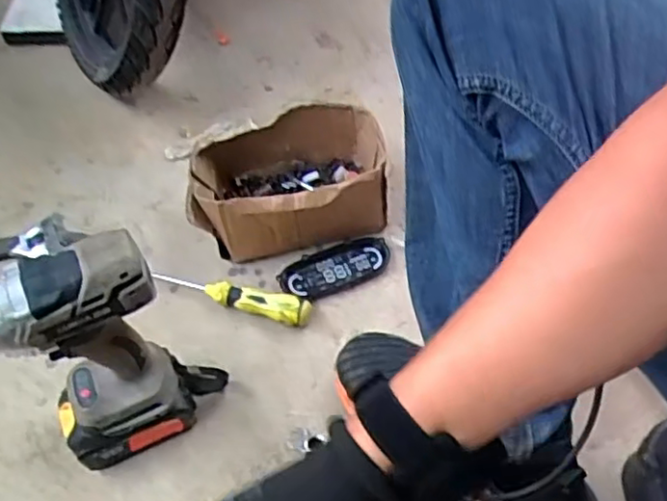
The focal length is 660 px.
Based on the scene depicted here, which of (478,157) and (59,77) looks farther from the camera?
(59,77)

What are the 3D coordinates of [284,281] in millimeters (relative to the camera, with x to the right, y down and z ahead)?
(-55, 36, 749)

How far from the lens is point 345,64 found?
3.216 ft

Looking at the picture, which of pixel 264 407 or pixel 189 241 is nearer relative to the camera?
pixel 264 407

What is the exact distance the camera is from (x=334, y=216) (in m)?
0.730

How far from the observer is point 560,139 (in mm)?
364

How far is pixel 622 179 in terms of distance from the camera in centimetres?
29.0

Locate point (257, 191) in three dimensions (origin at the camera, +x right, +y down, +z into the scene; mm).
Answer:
(-95, -74, 823)

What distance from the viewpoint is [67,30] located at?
3.132 feet

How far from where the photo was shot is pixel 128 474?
2.043ft

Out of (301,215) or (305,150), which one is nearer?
(301,215)

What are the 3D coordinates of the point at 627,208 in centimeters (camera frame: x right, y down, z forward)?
(12.8, -1.8, 28.3)

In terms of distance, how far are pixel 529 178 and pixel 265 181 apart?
1.614 feet

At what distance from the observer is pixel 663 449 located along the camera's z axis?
53.4cm

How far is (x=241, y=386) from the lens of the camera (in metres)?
0.677

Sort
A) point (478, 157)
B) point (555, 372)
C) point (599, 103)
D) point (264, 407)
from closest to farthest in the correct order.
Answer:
1. point (555, 372)
2. point (599, 103)
3. point (478, 157)
4. point (264, 407)

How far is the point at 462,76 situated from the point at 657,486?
0.368m

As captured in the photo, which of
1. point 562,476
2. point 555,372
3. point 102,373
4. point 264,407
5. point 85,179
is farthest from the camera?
point 85,179

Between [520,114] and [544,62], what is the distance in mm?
30

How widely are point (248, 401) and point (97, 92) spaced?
1.751 ft

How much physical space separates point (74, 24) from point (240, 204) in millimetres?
473

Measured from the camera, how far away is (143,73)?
2.712 ft

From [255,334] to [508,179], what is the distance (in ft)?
1.246
